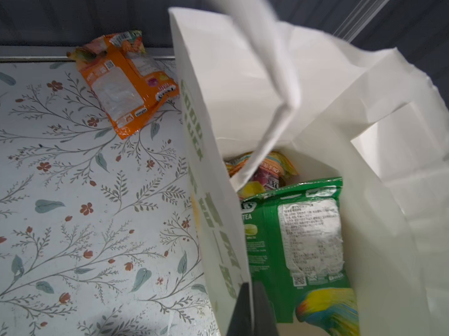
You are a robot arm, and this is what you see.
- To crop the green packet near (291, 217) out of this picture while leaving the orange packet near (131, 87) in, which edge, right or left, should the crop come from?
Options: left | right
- right
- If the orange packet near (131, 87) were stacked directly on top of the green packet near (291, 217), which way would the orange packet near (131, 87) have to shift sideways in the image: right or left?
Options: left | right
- right
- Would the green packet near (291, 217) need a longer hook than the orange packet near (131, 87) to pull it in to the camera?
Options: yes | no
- no
